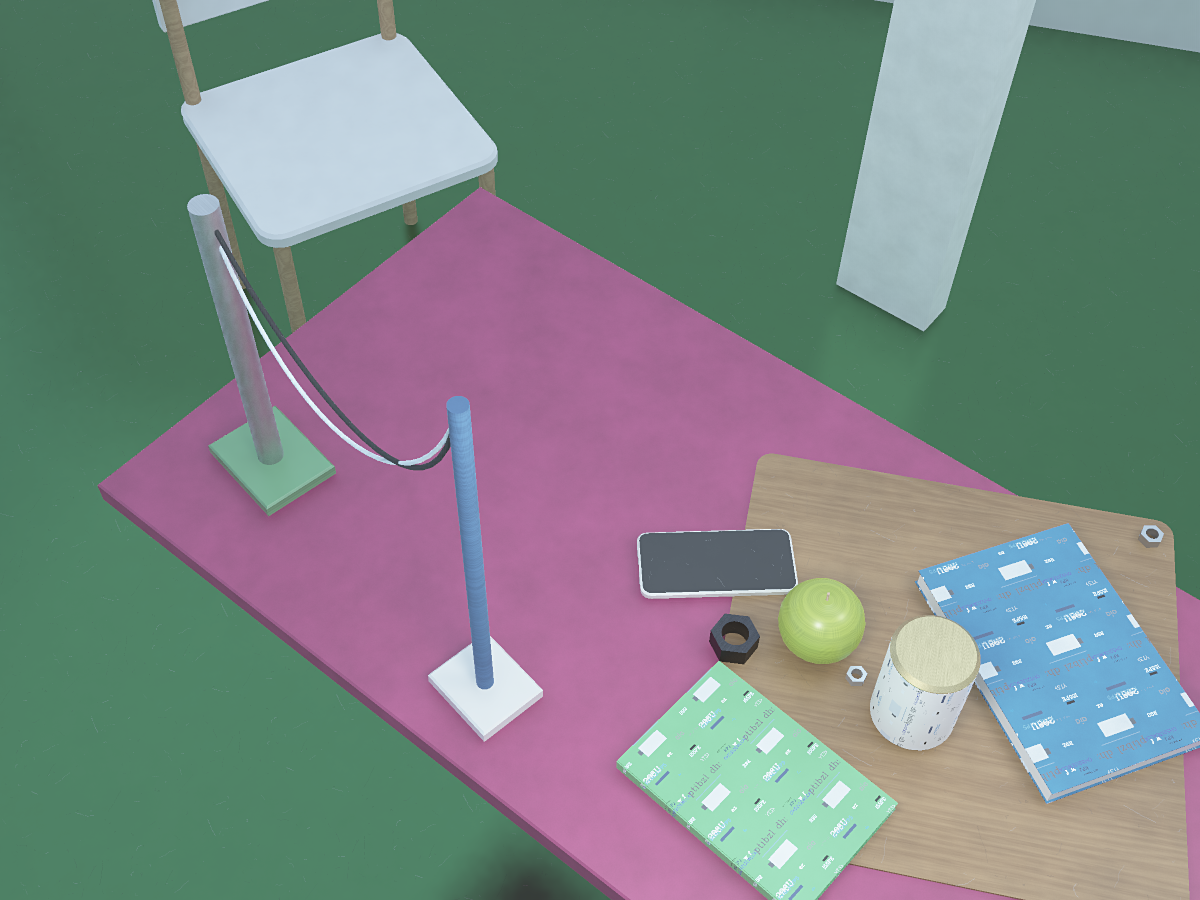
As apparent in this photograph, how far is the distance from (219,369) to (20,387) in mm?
371

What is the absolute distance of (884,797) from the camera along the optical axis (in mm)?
1196

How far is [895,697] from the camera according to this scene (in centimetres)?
118.8

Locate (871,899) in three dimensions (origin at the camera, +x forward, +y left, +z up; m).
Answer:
(1.158, -0.220, -0.364)

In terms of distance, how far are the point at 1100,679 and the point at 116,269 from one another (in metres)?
2.249

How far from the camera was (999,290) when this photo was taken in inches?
114.50

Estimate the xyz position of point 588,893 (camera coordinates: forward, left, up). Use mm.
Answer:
(2122, 17, -658)

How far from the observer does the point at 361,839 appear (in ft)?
7.115

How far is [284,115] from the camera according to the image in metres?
2.502

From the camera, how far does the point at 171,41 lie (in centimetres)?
241.2

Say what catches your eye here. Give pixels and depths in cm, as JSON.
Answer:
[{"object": "nut", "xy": [1154, 533], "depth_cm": 137.6}]

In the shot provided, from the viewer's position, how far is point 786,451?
4.727 ft

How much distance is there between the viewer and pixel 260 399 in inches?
52.26

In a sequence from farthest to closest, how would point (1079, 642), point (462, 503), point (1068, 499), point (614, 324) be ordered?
point (1068, 499)
point (614, 324)
point (1079, 642)
point (462, 503)

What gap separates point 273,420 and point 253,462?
0.209ft

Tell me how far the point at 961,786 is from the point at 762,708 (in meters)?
0.179

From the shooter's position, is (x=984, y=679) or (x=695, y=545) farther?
(x=695, y=545)

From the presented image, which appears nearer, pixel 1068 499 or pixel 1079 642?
pixel 1079 642
